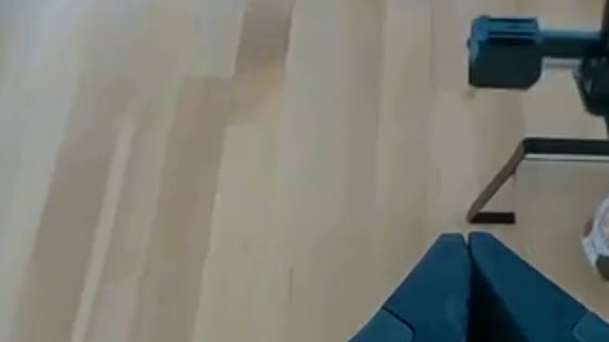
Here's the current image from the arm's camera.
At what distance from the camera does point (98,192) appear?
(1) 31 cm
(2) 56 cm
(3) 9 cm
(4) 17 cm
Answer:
2
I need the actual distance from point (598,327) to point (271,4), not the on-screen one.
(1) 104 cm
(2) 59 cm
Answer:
2
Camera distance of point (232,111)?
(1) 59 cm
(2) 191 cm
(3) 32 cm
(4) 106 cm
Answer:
1
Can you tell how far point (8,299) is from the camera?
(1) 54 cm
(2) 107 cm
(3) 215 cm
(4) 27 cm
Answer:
1
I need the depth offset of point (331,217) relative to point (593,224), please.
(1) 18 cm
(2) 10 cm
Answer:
1
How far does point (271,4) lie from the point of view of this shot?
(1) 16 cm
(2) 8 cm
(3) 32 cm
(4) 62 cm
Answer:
4
